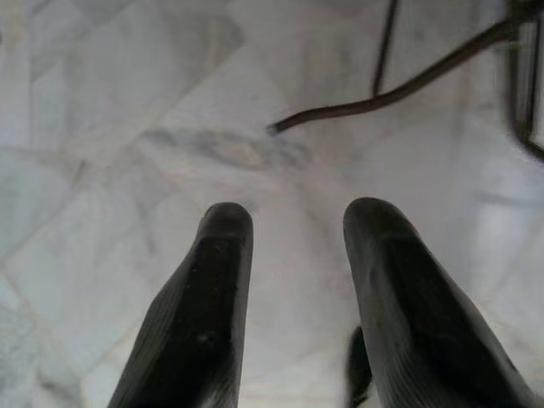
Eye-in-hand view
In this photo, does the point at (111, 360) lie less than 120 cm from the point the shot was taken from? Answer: Yes
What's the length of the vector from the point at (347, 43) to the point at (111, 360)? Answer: 83.1 cm
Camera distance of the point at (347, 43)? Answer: 82.7 cm
